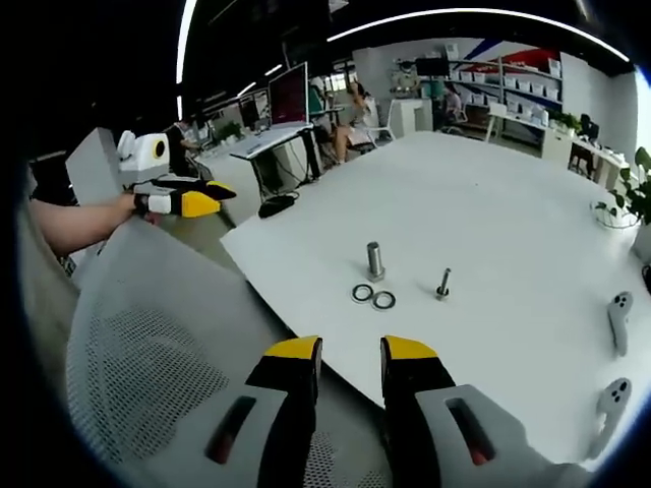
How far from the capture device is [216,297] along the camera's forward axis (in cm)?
30.4

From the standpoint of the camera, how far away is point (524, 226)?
36.6cm

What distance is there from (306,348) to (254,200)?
225.1cm

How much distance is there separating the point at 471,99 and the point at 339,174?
548.8 centimetres

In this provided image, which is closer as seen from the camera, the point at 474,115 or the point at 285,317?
the point at 285,317

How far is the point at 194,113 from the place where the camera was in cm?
343.4

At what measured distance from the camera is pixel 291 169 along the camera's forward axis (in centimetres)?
222.0

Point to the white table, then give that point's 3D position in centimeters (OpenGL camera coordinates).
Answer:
[509,203], at (43.5, 10.5, -43.7)

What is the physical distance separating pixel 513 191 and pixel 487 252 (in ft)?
1.055

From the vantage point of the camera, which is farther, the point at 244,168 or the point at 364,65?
the point at 364,65

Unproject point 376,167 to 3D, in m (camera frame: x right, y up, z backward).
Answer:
(0.117, 0.271, -0.723)

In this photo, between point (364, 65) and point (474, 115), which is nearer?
point (474, 115)

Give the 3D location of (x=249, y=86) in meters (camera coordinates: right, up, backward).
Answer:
(-2.335, 3.903, -3.906)

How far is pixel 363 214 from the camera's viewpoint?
50.2 centimetres

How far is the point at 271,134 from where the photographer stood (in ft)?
2.467

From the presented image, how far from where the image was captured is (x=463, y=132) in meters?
3.747

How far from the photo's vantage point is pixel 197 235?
2.168m

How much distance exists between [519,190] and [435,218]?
1.136 ft
